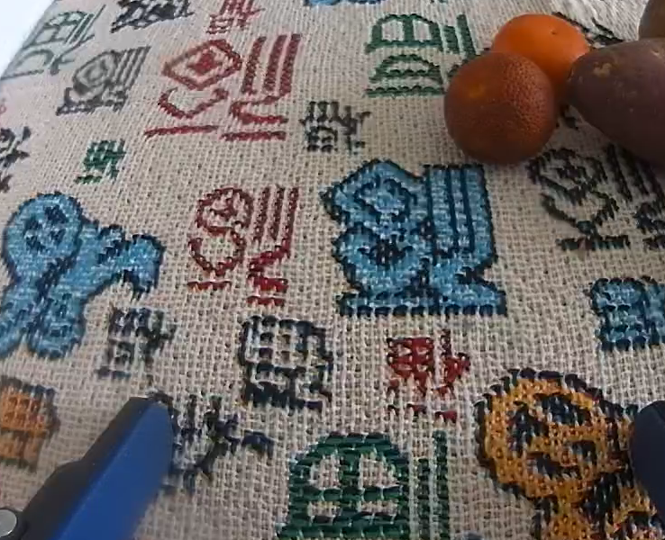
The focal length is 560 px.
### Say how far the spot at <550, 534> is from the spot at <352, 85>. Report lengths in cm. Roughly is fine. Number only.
15

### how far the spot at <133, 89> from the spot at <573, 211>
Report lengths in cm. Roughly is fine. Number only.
16

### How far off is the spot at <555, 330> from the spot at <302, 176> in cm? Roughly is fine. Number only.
8

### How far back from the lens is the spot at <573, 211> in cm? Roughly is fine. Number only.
14

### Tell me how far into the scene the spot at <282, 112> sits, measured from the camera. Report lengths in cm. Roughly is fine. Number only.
18

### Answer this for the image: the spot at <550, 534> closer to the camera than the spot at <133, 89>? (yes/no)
yes

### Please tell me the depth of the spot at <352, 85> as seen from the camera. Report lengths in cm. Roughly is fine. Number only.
18

